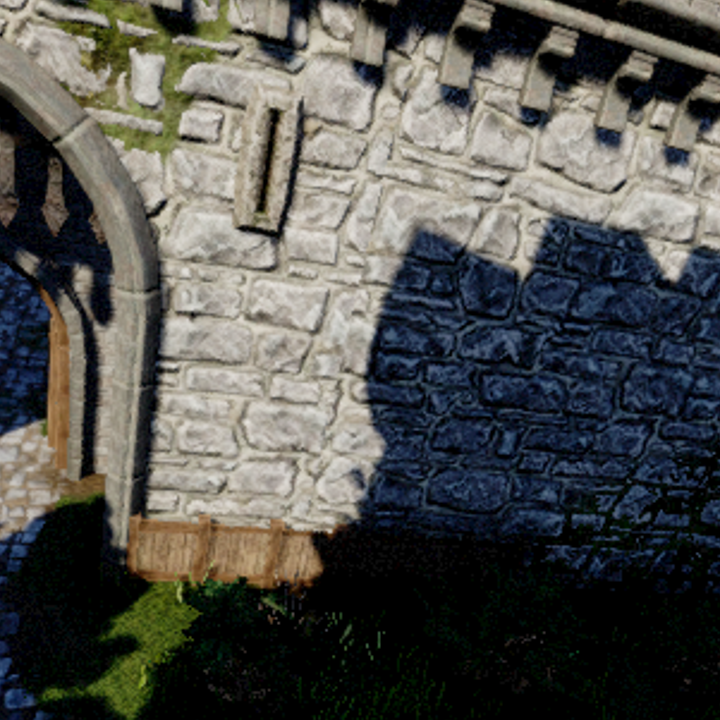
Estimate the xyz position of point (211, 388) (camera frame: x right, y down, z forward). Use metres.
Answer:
(-1.85, 0.44, 9.95)

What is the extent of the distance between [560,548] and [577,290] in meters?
4.57

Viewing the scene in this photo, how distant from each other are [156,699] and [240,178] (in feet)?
20.3

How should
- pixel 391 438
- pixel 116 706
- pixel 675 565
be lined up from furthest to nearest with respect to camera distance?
pixel 675 565 → pixel 391 438 → pixel 116 706

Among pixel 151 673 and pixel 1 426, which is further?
pixel 1 426

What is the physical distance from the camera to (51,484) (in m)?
12.5

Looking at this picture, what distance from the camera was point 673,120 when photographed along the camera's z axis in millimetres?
9509

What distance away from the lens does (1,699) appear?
8.58 metres

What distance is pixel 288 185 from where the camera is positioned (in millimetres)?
8950

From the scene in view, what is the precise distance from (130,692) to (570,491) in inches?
277

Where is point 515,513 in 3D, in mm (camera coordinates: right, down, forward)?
(2494, 2485, 11801)

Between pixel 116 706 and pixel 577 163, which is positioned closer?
pixel 116 706

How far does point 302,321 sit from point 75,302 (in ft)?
12.8

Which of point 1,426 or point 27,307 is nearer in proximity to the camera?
point 1,426

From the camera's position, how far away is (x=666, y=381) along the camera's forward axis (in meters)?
11.2

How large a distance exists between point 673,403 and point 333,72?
683cm

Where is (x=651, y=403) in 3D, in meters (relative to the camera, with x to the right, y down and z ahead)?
(4.46, 0.71, 11.36)

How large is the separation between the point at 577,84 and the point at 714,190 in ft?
8.03

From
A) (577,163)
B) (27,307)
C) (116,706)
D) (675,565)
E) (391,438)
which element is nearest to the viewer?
(116,706)

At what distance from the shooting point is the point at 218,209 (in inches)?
356

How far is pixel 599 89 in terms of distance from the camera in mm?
9263

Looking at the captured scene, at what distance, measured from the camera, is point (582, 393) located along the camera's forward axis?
1105 centimetres

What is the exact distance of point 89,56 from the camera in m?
8.24
